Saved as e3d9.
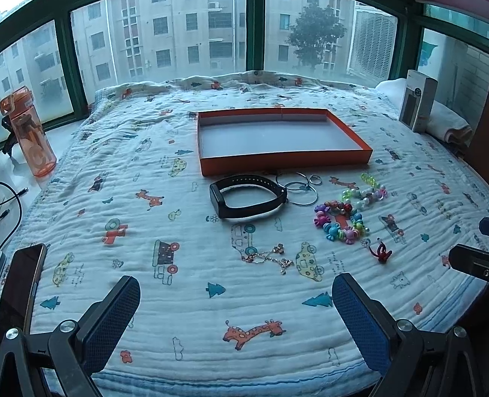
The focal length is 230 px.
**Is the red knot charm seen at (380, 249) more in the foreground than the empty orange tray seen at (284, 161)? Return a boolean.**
true

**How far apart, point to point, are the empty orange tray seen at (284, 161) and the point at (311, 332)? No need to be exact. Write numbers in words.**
two hundred forty-seven millimetres

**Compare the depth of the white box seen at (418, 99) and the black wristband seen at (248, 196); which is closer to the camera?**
the black wristband

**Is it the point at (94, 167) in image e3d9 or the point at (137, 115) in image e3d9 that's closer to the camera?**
the point at (94, 167) in image e3d9

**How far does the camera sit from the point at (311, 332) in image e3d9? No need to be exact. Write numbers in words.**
one hundred seventy millimetres

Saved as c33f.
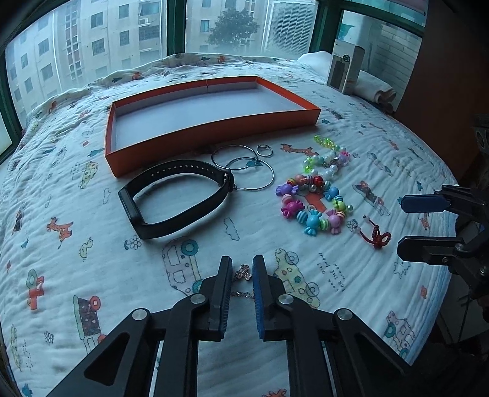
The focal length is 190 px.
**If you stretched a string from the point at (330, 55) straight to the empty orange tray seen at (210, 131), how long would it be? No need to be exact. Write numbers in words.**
seven hundred sixty-three millimetres

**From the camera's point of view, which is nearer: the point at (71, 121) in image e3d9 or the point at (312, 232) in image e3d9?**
the point at (312, 232) in image e3d9

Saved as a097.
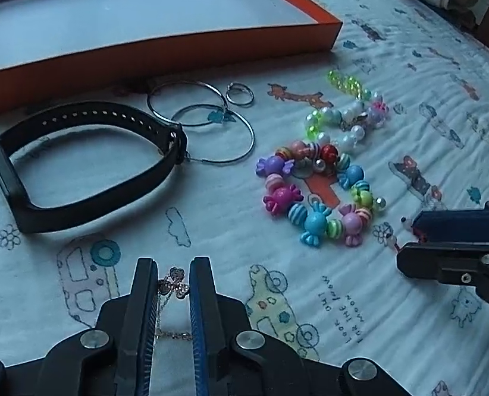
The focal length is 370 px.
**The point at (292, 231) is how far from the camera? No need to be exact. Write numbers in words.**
one hundred seventy-eight millimetres

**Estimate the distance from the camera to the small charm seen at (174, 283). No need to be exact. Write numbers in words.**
one hundred forty-four millimetres

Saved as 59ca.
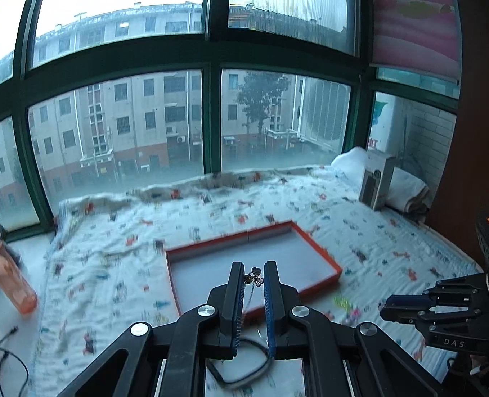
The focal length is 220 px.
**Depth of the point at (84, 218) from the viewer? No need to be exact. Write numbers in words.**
five hundred twenty-two millimetres

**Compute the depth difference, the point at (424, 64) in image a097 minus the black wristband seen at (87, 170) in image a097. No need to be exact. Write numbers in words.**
one hundred eighty-eight millimetres

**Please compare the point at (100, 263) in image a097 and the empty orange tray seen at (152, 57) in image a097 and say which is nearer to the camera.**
the point at (100, 263) in image a097

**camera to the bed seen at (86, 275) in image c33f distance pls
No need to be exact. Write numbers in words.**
one hundred four millimetres

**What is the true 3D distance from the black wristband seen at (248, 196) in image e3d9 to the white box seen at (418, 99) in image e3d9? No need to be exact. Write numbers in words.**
five hundred eighty-seven millimetres

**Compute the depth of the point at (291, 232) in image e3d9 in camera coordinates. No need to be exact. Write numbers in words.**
two hundred sixty-three millimetres

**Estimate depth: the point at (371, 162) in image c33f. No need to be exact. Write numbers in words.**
two hundred thirty-six millimetres

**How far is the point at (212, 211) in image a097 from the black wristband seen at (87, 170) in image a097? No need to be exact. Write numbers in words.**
sixty-six millimetres

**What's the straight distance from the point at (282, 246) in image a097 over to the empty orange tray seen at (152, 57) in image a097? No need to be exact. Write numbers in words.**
one hundred forty millimetres

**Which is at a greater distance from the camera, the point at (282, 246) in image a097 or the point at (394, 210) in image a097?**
the point at (394, 210) in image a097

